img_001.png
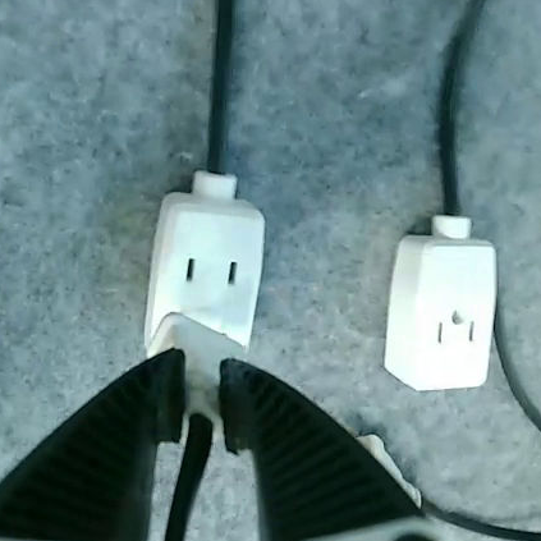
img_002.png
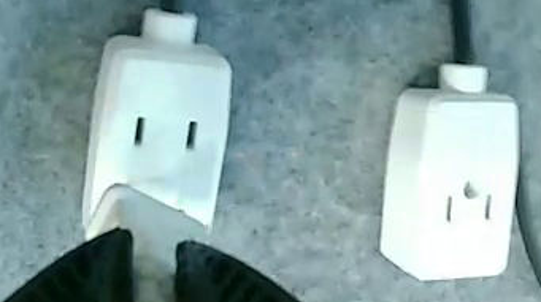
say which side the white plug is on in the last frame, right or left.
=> Right.
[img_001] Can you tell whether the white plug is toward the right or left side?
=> Right.
